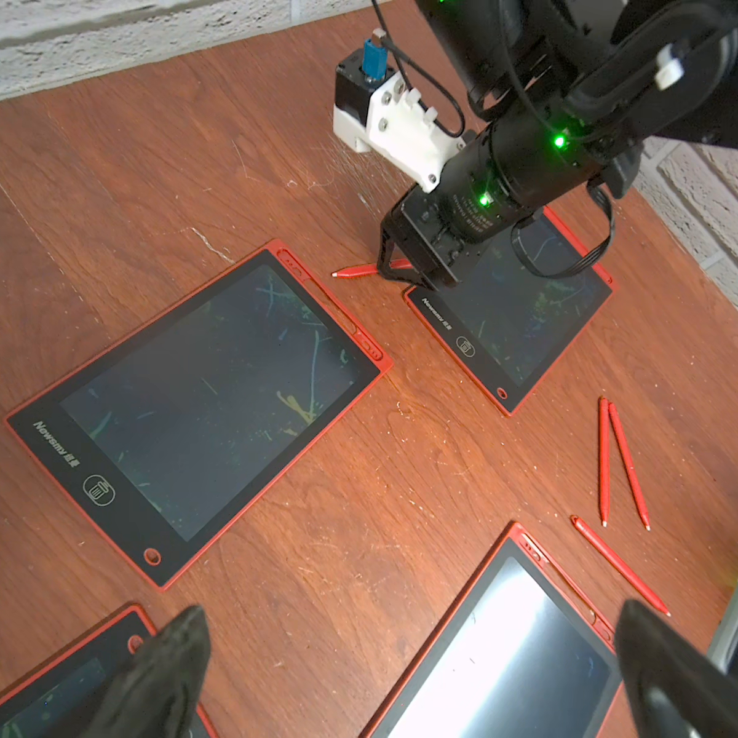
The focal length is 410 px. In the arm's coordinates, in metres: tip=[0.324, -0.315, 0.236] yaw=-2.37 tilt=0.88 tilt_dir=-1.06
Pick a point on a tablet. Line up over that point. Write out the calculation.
Tablet: pixel (165, 434)
Where the gripper would land: (326, 574)
Gap right in the image ≈ -0.116 m
Gap up in the image ≈ 0.085 m
Image right, in the arm's axes = (cos(yaw), sin(yaw)) = (cos(-2.37), sin(-2.37)) = (-0.717, -0.697)
Image up, in the arm's axes = (-sin(yaw), cos(yaw)) = (0.697, -0.717)
Move = gap right * image right + gap up * image up = -0.116 * (-0.717, -0.697) + 0.085 * (0.697, -0.717) = (0.142, 0.020) m
Goal = tip + move = (0.324, -0.315) + (0.142, 0.020) = (0.466, -0.295) m
Length of the move = sqrt(0.142^2 + 0.020^2) = 0.143 m
Lined up to begin with (within 0.02 m)? 0.143 >= 0.02, so no
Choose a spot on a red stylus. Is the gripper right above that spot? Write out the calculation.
Red stylus: pixel (579, 524)
Where the gripper would land: (326, 574)
Gap right in the image ≈ 0.213 m
Gap up in the image ≈ 0.034 m
Image right, in the arm's axes = (cos(yaw), sin(yaw)) = (cos(-2.37), sin(-2.37)) = (-0.717, -0.697)
Image up, in the arm's axes = (-sin(yaw), cos(yaw)) = (0.697, -0.717)
Move = gap right * image right + gap up * image up = 0.213 * (-0.717, -0.697) + 0.034 * (0.697, -0.717) = (-0.129, -0.173) m
Goal = tip + move = (0.324, -0.315) + (-0.129, -0.173) = (0.195, -0.488) m
Length of the move = sqrt((-0.129)^2 + (-0.173)^2) = 0.216 m
Lined up (within 0.02 m)? 0.216 >= 0.02, so no
